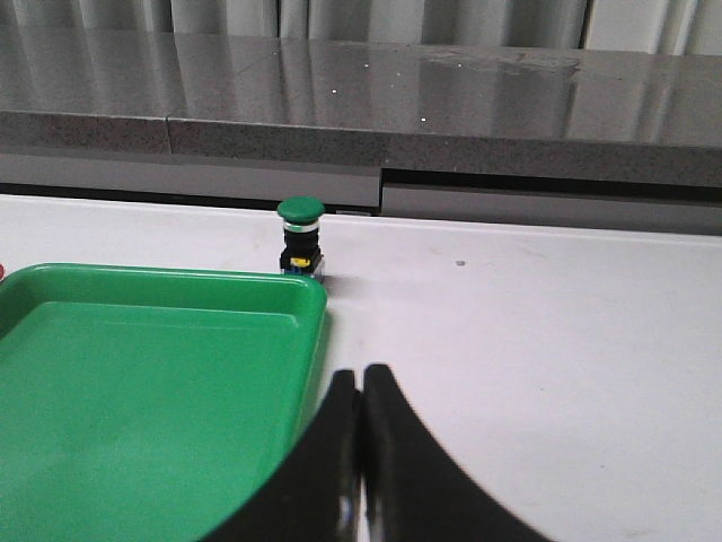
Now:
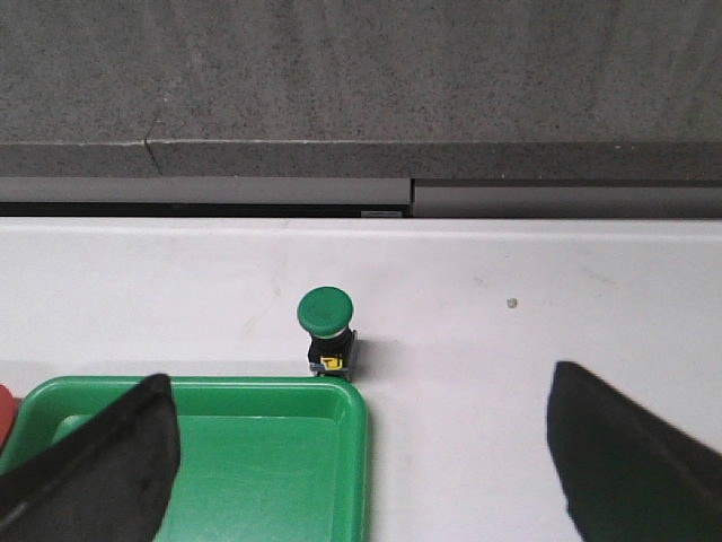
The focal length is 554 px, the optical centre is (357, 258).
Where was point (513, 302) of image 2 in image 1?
[462, 262]
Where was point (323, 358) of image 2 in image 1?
[293, 258]
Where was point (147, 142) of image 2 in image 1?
[167, 119]
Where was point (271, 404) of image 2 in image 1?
[240, 296]
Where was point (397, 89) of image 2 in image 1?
[374, 112]
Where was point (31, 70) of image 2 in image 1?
[78, 88]
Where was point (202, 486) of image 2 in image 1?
[165, 348]
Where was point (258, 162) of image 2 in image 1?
[256, 143]
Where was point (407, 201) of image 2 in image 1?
[376, 204]
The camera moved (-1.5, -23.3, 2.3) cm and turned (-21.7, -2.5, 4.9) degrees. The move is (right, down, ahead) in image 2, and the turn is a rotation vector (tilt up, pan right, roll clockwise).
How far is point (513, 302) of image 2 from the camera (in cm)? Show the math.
Same point in image 1: (462, 262)
Lens distortion: small
Corrected for the turn = (462, 262) rotated by (21.7, 2.5, -4.9) degrees = (487, 30)
Parallax in y = 30 - 302 = -272 px
Pixels from centre = 30 - 258 = -228 px
Depth = (focal length * move down - pixels from centre * move ahead) / parallax = (554 * (-23.3) - (-228) * 2.3) / (-272) = (-12908.2 - (-524.4)) / (-272) = -12383.8 / (-272) = 45.5 cm
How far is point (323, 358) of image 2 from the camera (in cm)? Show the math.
Same point in image 1: (293, 258)
Lens distortion: small
Corrected for the turn = (293, 258) rotated by (21.7, 2.5, -4.9) degrees = (305, 43)
Parallax in y = 43 - 358 = -315 px
Pixels from centre = 43 - 258 = -215 px
Depth = (focal length * move down - pixels from centre * move ahead) / parallax = (554 * (-23.3) - (-215) * 2.3) / (-315) = (-12908.2 - (-494.5)) / (-315) = -12413.7 / (-315) = 39.4 cm
